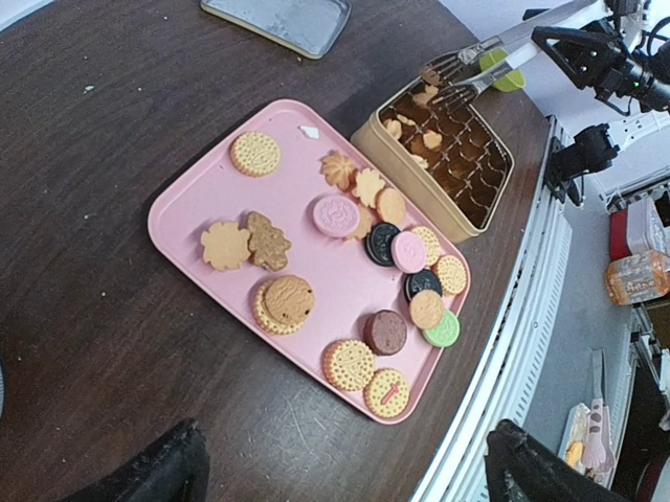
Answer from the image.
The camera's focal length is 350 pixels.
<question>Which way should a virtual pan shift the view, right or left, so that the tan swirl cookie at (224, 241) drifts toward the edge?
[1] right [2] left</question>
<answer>[1]</answer>
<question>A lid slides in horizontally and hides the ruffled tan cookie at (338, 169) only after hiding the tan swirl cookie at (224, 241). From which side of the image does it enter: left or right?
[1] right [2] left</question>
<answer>[2]</answer>
